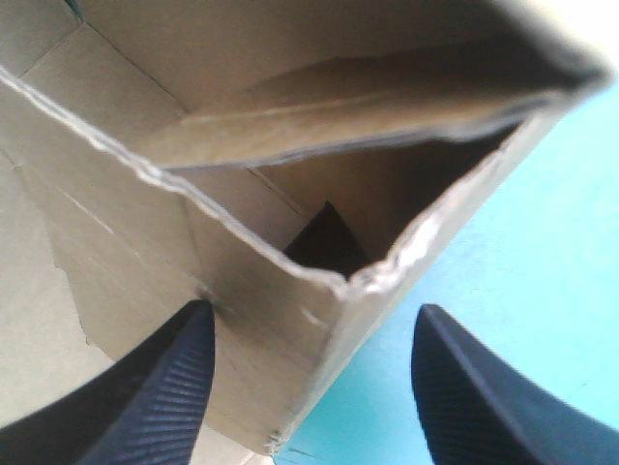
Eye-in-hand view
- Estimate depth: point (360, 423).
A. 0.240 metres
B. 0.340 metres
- A.
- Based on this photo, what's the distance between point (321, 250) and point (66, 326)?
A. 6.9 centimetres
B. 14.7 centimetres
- B.
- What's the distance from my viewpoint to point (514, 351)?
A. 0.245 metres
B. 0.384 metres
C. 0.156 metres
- A.
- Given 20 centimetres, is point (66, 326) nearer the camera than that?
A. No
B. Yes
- A.
